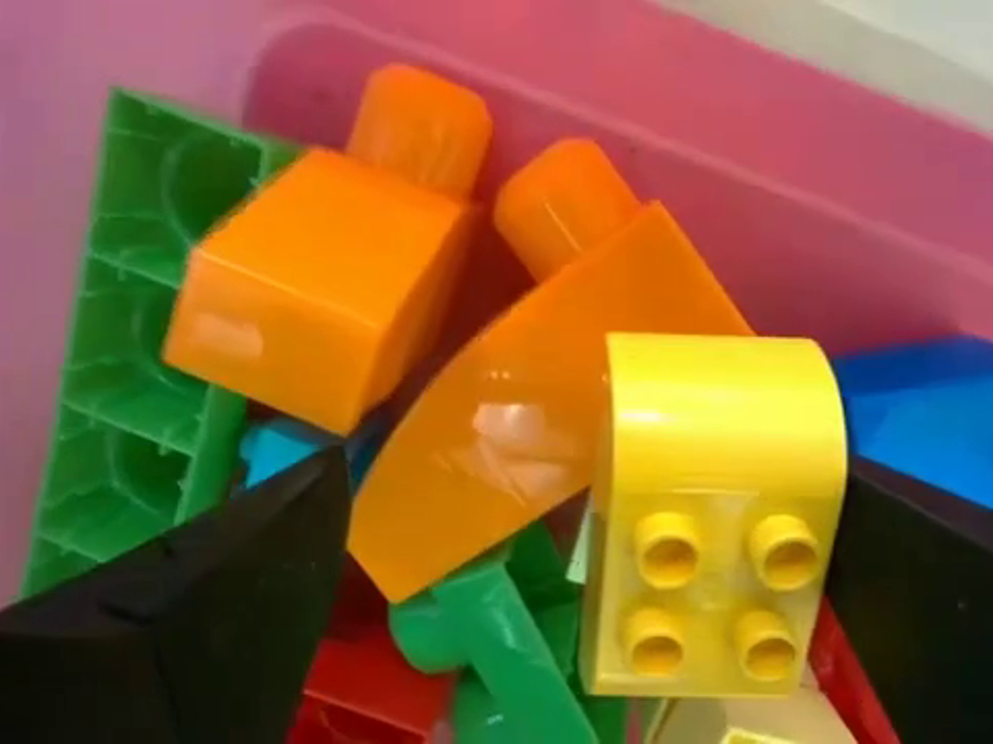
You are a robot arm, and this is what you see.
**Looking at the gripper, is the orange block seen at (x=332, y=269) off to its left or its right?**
Pretty sure it's left.

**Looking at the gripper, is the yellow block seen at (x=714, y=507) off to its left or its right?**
Pretty sure it's right.

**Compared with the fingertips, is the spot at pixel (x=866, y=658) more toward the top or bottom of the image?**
The spot at pixel (x=866, y=658) is nearer the bottom of the image than the fingertips.

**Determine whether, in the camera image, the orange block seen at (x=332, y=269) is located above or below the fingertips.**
In the camera image, the orange block seen at (x=332, y=269) is above the fingertips.

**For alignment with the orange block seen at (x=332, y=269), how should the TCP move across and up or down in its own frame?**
Shift 4.0 cm left and 3.4 cm up.

